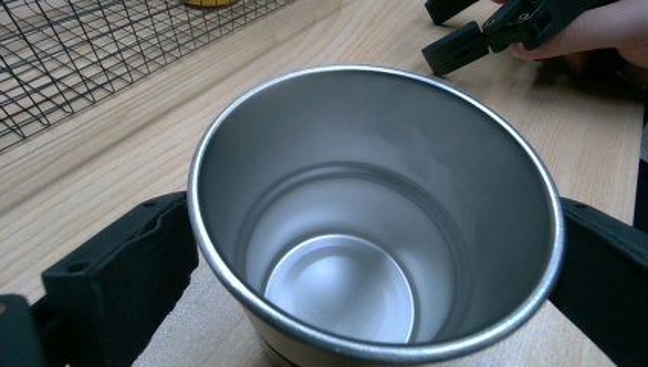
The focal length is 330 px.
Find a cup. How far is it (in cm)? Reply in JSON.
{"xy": [375, 213], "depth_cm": 11.5}
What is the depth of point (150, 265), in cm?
6.6
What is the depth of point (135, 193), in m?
0.164
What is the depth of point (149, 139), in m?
0.187
